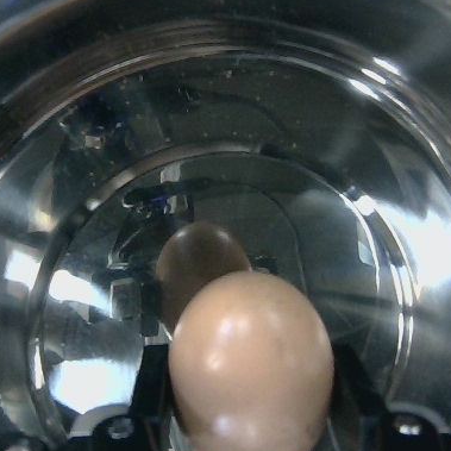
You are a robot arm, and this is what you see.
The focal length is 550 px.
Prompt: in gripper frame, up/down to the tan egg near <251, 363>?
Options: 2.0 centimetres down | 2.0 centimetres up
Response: 2.0 centimetres up

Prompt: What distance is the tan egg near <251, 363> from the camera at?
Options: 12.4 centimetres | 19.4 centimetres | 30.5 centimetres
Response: 12.4 centimetres

